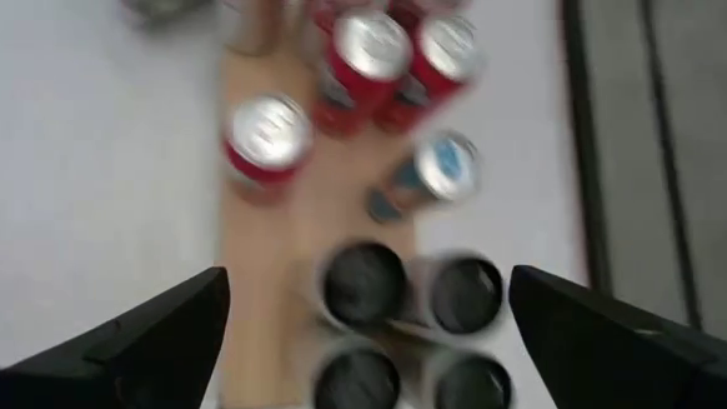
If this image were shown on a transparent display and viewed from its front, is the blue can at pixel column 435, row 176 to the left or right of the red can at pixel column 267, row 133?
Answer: right
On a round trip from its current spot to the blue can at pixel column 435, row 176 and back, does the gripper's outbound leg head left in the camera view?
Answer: no
